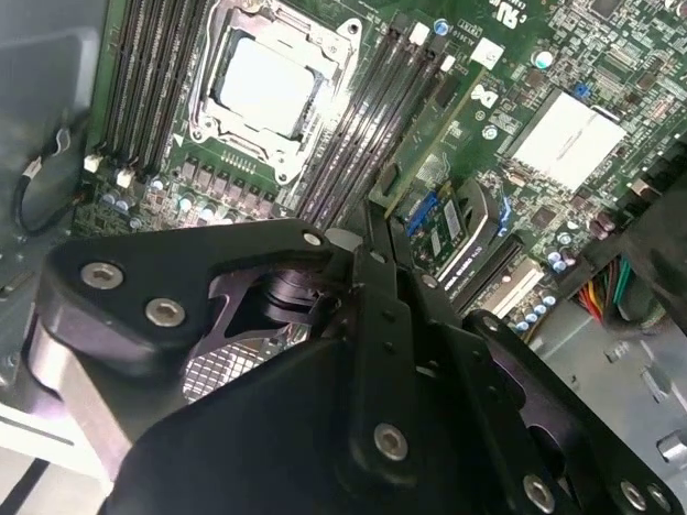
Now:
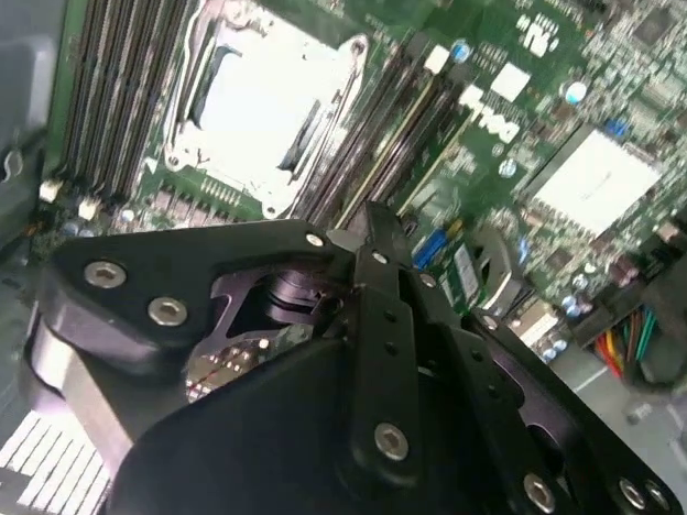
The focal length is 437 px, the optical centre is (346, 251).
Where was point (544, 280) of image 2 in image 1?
[531, 237]
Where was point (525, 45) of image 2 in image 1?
[498, 20]
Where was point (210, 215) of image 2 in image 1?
[230, 183]
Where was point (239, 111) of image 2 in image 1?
[253, 88]
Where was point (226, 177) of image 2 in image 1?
[243, 147]
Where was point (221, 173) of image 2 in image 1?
[239, 144]
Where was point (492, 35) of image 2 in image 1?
[468, 13]
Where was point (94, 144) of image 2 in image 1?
[129, 122]
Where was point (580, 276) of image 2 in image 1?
[564, 234]
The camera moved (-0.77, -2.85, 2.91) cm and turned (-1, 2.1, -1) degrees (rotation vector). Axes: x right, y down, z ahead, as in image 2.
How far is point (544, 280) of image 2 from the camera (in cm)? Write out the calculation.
Same point in image 1: (531, 237)
Lens distortion: small
Without the rotation = (531, 237) rotated by (1, -2.1, 1) degrees = (513, 233)
Shift in y = 233 - 280 = -47 px
Pixels from centre = 233 - 251 = -18 px
Depth = (focal length · move down - pixels from centre · move ahead) / shift = (437 · (-2.85) - (-18) · 2.91) / (-47) = (-1245.45 - (-52.38)) / (-47) = -1193.07 / (-47) = 25.4 cm
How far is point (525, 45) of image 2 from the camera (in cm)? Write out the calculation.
Same point in image 1: (498, 20)
Lens distortion: small
Without the rotation = (498, 20) rotated by (1, -2.1, 1) degrees = (486, 16)
Shift in x = 486 - 525 = -39 px
Pixels from centre = 486 - 346 = 140 px
Depth = (focal length · move right - pixels from centre · move ahead) / shift = (437 · (-0.77) - 140 · 2.91) / (-39) = (-336.49 - 407.4) / (-39) = -743.89 / (-39) = 19.1 cm
